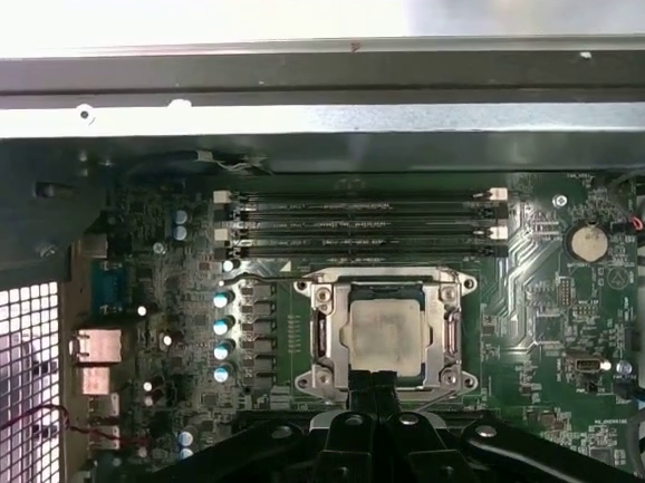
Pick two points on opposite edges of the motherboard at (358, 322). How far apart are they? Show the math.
Physical size ≈ 29.7 cm
Edge pixels: (89, 328), (635, 317)
Apparent size = sqrt((635 - 89)^2 + (328 - 317)^2) = 546 px
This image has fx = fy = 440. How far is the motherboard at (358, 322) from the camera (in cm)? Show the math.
Distance = focal length * physical size / apparent size = 440 * 29.7 / 546 = 23.9 cm
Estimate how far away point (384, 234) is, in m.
0.249
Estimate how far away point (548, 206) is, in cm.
24.9
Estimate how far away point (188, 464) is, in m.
0.096
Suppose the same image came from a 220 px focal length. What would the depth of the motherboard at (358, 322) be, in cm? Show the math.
Distance = focal length * physical size / apparent size = 220 * 29.7 / 546 = 12.0 cm
